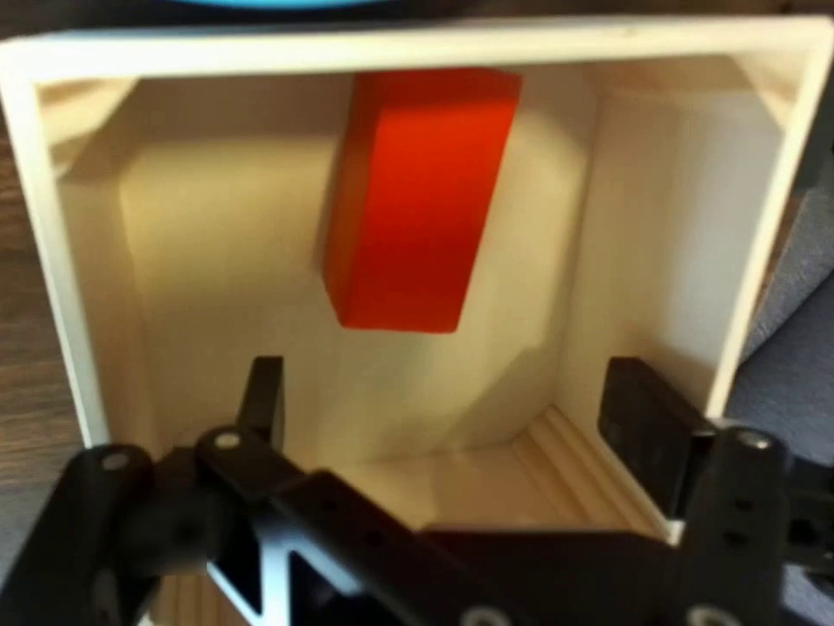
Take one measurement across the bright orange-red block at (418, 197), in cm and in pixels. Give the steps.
Physical span ≈ 4.0 cm
Edges: (332, 178), (487, 213)
Span in pixels = √((487 - 332)² + (213 - 178)²) = 159 px
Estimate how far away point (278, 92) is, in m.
0.15
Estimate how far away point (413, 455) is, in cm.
21.0
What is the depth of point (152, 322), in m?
0.17
